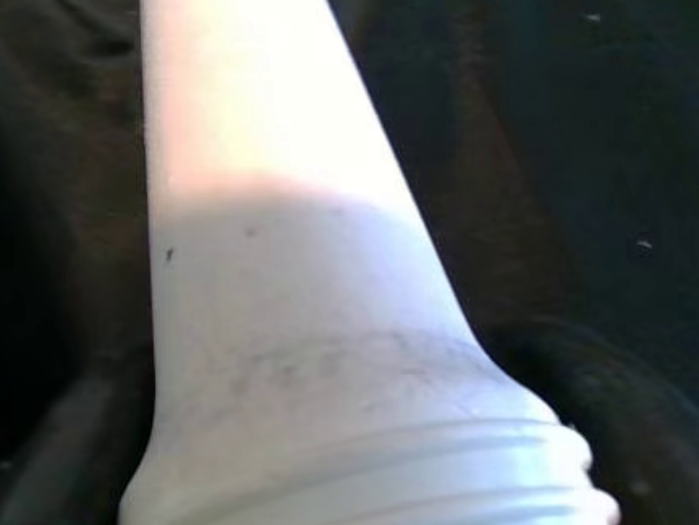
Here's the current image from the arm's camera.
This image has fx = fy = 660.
From the lens, the spot at <345, 303> is about 6.9 centimeters away.
From the lens, the spot at <313, 388> is about 6.1 centimeters away.
From the lens, the spot at <643, 507> is about 6.4 centimeters away.
From the lens, the spot at <246, 379> is about 6.3 centimeters away.
From the lens, the spot at <419, 273> is about 7.9 centimeters away.
From the lens, the spot at <670, 470> is about 6.4 centimeters away.
From the viewpoint of this photo, the spot at <463, 473> is 5.7 centimeters away.
distance from the spot at <463, 473> to the spot at <345, 303> is roughly 2.1 centimeters
